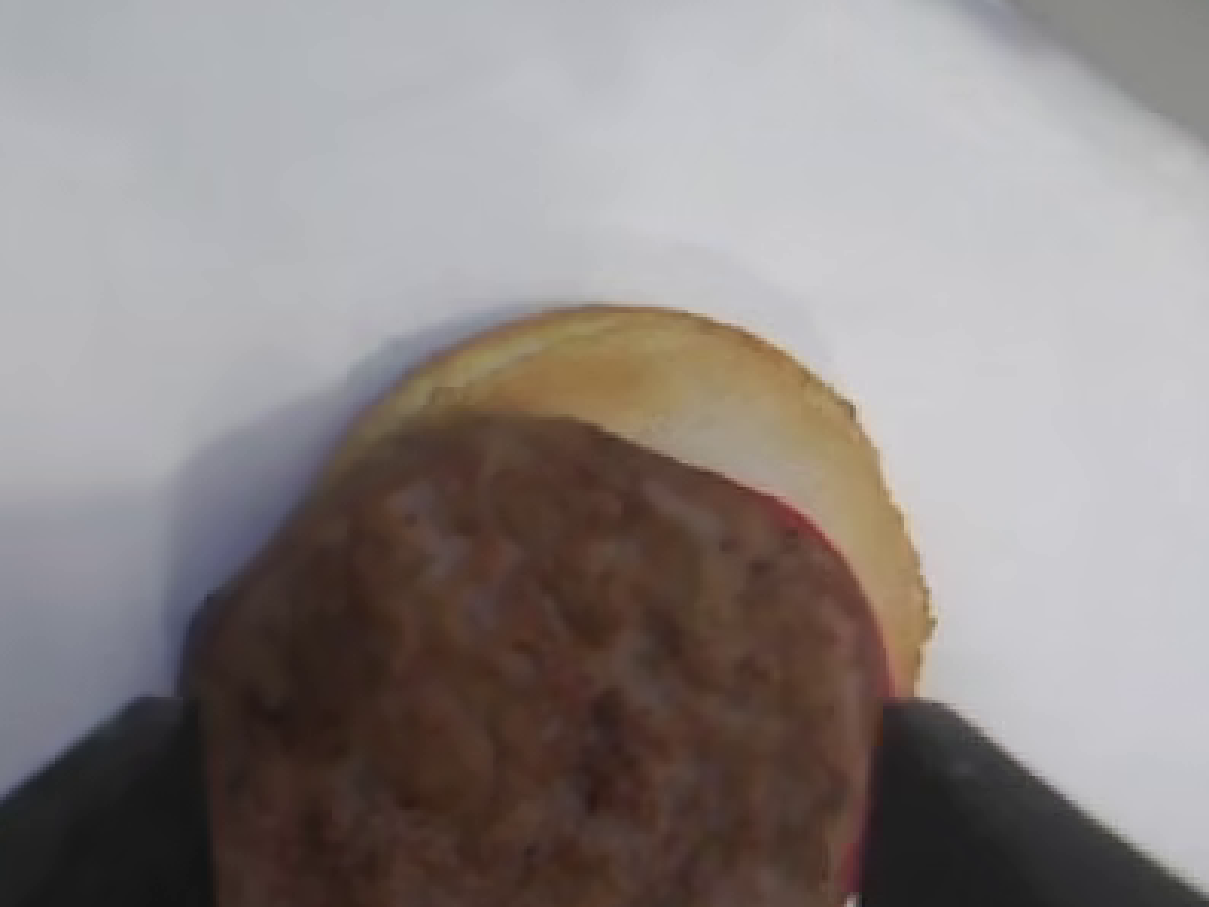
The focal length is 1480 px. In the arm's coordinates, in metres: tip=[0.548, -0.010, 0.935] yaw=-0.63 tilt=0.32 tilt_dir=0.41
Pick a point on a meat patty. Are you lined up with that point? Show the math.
Meat patty: pixel (537, 689)
Where the gripper would land: (474, 683)
Offset right in the image ≈ 0.008 m
Offset up in the image ≈ -0.002 m
Image right, in the arm's axes = (cos(yaw), sin(yaw)) = (cos(-0.63), sin(-0.63)) = (0.808, -0.589)
Image up, in the arm's axes = (-sin(yaw), cos(yaw)) = (0.589, 0.808)
Move = offset right × image right + offset up × image up = 0.008 × (0.808, -0.589) + (-0.002) × (0.589, 0.808) = (0.005, -0.006) m
Goal = tip + move = (0.548, -0.010) + (0.005, -0.006) = (0.553, -0.016) m
Distance to move = √(0.005² + (-0.006)²) = 0.008 m
Lined up (within 0.02 m)? 0.008 < 0.02, so yes
